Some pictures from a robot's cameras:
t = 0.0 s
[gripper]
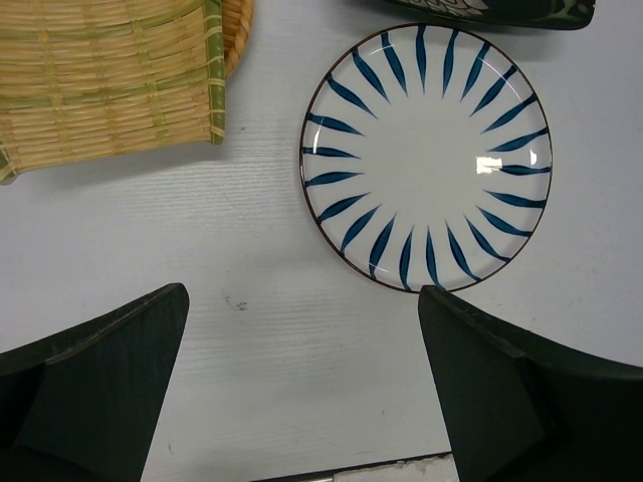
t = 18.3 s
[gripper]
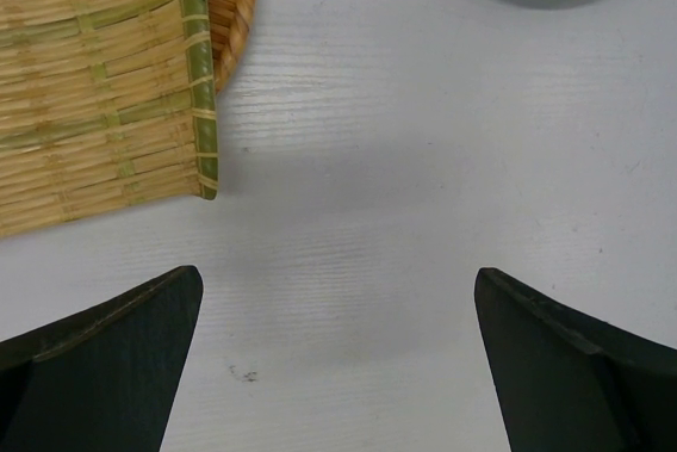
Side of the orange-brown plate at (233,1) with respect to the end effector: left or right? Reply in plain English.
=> Hmm, left.
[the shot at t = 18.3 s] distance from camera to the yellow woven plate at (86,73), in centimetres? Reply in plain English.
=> It's about 19.5 cm away.
